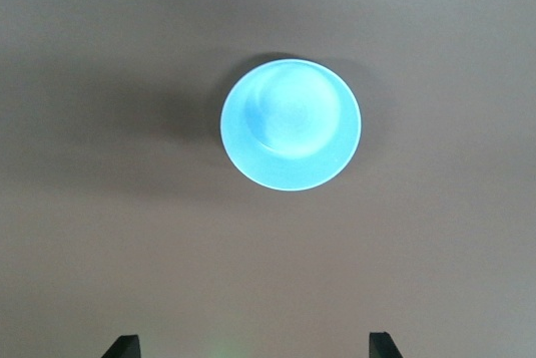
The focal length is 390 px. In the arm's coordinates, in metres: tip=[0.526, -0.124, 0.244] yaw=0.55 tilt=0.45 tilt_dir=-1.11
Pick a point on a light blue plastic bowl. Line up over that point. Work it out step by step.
Light blue plastic bowl: pixel (291, 117)
Going straight down, the gripper lands at: (276, 123)
Error right in the picture ≈ 0.014 m
Error up in the picture ≈ 0.006 m
Picture right, in the arm's axes = (cos(yaw), sin(yaw)) = (cos(0.55), sin(0.55)) = (0.853, 0.523)
Picture up, in the arm's axes = (-sin(yaw), cos(yaw)) = (-0.523, 0.853)
Move = error right × picture right + error up × picture up = 0.014 × (0.853, 0.523) + 0.006 × (-0.523, 0.853) = (0.009, 0.012) m
Target = tip + move = (0.526, -0.124) + (0.009, 0.012) = (0.535, -0.112) m
Distance to move = √(0.009² + 0.012²) = 0.015 m
Lined up already (within 0.02 m)? 0.015 < 0.02, so yes
